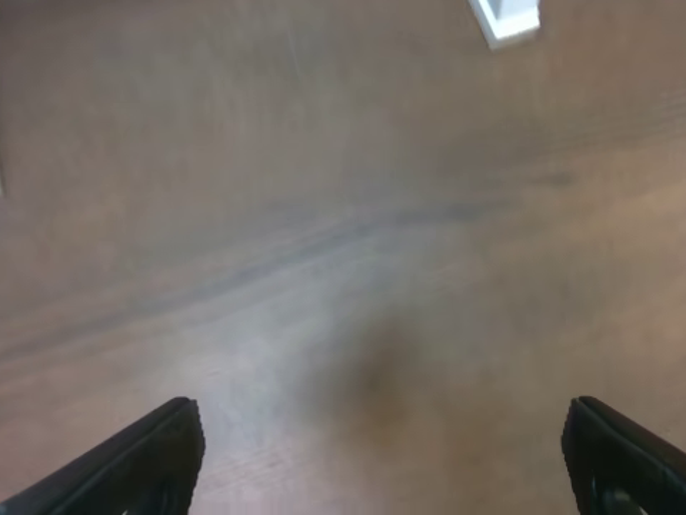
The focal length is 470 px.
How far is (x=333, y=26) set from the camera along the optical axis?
9.99 inches

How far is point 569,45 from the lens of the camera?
0.794 feet

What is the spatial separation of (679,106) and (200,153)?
0.821 ft

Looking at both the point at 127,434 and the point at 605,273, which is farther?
the point at 605,273

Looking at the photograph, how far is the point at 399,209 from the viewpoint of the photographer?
231mm

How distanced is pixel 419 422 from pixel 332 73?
0.593 ft

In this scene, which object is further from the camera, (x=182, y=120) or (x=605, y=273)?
(x=182, y=120)

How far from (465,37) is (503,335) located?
15.8cm

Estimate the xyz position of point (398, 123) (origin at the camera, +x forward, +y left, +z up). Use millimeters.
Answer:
(240, -29, 69)

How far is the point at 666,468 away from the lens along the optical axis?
6.1cm

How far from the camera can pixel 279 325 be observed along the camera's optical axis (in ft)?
0.735

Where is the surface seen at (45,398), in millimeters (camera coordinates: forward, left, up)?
(225, 136, -65)

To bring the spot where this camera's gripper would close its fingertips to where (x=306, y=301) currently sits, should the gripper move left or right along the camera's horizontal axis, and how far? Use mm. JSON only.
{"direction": "left", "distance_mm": 25}

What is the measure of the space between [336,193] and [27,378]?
0.167 m

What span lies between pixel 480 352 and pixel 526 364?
0.022m

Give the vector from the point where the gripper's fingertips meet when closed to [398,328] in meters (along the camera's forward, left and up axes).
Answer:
(0.121, -0.018, -0.002)

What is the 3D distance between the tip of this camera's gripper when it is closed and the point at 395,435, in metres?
0.123

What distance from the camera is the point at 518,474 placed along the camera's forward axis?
0.202 m

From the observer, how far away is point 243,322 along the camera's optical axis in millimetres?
226

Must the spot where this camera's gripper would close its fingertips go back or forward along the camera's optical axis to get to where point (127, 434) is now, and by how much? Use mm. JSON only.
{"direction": "back", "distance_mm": 19}

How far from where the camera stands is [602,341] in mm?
211

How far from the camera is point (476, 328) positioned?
0.217 meters

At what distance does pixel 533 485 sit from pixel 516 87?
0.195 meters

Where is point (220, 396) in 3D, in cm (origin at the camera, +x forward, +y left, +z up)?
(22.0, 5.6, -6.4)

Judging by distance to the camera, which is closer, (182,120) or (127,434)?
(127,434)

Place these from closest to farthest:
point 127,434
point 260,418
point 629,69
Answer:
point 127,434 → point 260,418 → point 629,69

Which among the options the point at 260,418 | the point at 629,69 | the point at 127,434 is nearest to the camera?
the point at 127,434
